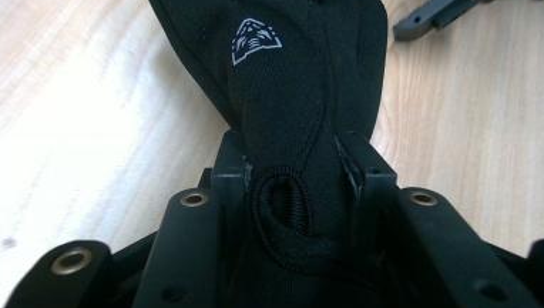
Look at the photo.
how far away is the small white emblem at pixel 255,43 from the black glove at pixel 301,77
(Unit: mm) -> 19 mm.
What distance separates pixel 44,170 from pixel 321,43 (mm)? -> 120 mm.
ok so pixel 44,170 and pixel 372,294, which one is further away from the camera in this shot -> Pixel 44,170.
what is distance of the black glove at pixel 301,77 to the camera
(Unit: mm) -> 98 mm.
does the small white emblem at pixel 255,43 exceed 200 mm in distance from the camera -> No.
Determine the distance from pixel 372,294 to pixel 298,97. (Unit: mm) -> 59 mm.
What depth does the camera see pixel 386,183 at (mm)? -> 81 mm.
